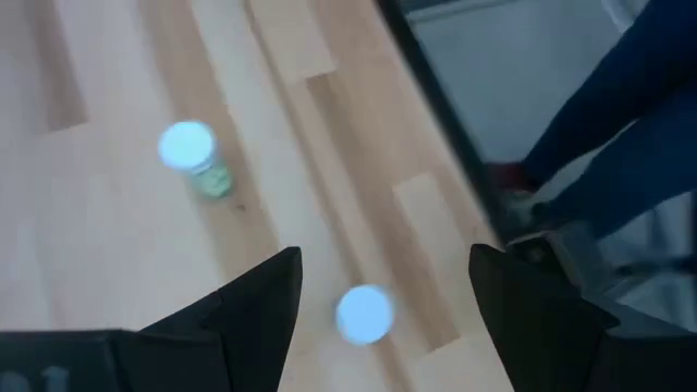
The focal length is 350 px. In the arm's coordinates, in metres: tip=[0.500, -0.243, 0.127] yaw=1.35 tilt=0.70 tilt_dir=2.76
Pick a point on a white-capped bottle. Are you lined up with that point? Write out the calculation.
White-capped bottle: at (365, 314)
Where the gripper would land if lowered straight down: (356, 283)
Offset right in the image ≈ 0.004 m
Offset up in the image ≈ -0.014 m
Image right, in the arm's axes = (cos(yaw), sin(yaw)) = (cos(1.35), sin(1.35)) = (0.219, 0.976)
Image up, in the arm's axes = (-sin(yaw), cos(yaw)) = (-0.976, 0.219)
Move = offset right × image right + offset up × image up = 0.004 × (0.219, 0.976) + (-0.014) × (-0.976, 0.219) = (0.015, 0.001) m
Target = tip + move = (0.500, -0.243) + (0.015, 0.001) = (0.515, -0.242) m
Length of the move = √(0.015² + 0.001²) = 0.015 m
Lined up (within 0.02 m)? 0.015 < 0.02, so yes
